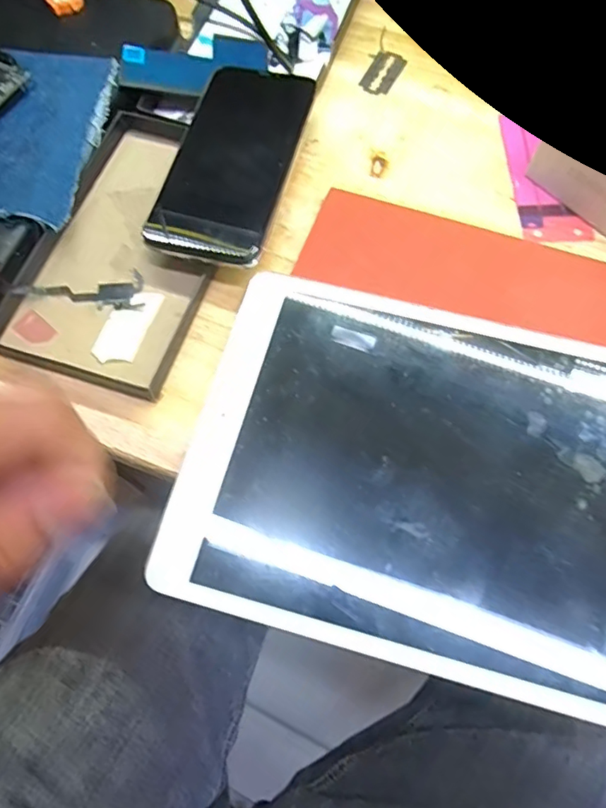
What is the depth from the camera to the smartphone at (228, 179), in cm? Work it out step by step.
Opposite edges: (260, 72), (195, 258)
Physical size parallel to the image plane ≈ 11.3 cm
Size in pixels = √((260 − 195)² + (258 − 72)²) = 197 px
Focal length ≈ 540 px
Distance = focal length × physical size / size in pixels = 540 × 11.3 / 197 = 31.0 cm
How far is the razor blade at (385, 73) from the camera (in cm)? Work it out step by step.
Opposite edges: (394, 53), (371, 94)
Physical size parallel to the image plane ≈ 3.2 cm
Size in pixels = √((394 − 371)² + (94 − 53)²) = 47 px
Distance = focal length × physical size / size in pixels = 540 × 3.2 / 47 = 36.8 cm
